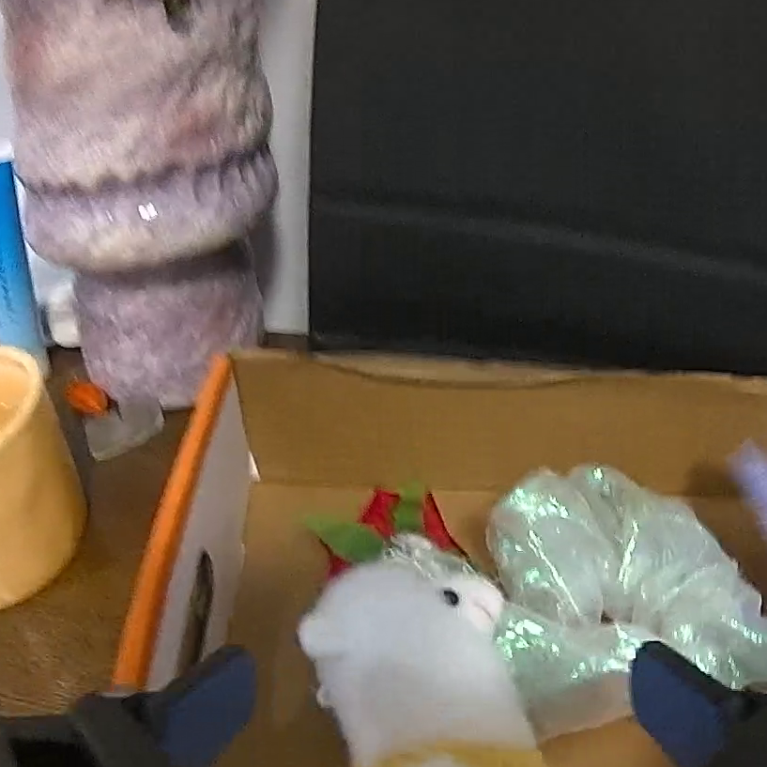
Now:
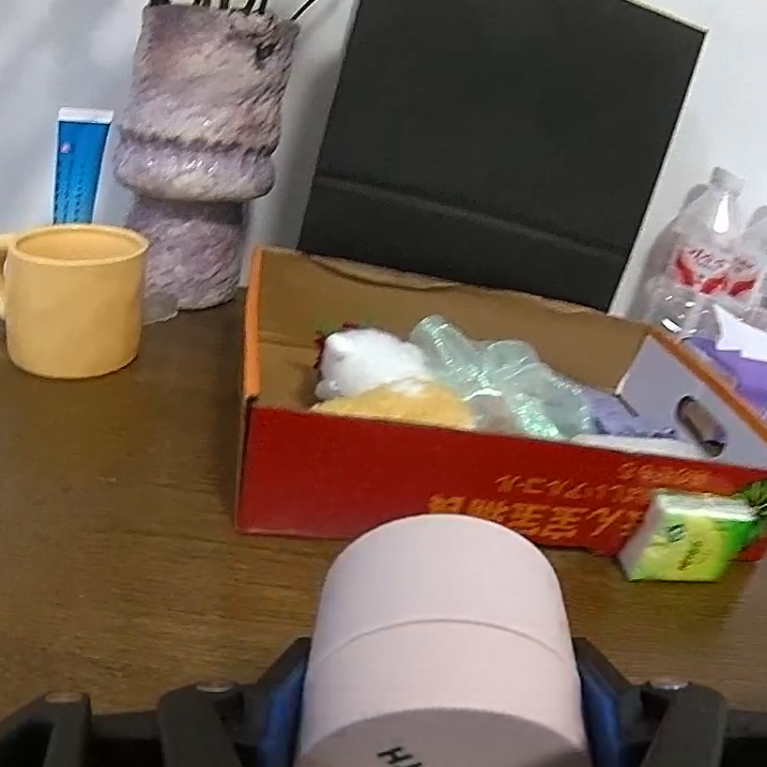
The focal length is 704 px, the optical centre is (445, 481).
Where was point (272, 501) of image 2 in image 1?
out of view
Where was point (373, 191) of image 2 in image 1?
[418, 216]
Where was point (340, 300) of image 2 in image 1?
[380, 420]
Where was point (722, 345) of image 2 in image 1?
out of view
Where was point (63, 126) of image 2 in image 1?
out of view
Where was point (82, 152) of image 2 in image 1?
out of view
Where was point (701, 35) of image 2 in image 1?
out of view
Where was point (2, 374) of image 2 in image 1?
out of view
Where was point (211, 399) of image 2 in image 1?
hidden
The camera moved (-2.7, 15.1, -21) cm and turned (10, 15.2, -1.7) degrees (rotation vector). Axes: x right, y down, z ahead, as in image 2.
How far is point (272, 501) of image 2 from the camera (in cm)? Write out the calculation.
Match in image 1: out of view, so can't triangulate
Depth by eye ≈ 30.6 cm
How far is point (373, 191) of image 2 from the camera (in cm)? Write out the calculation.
Match in image 1: (418, 216)
Lens distortion: too large to triangulate
Depth by eye ≈ 47.6 cm
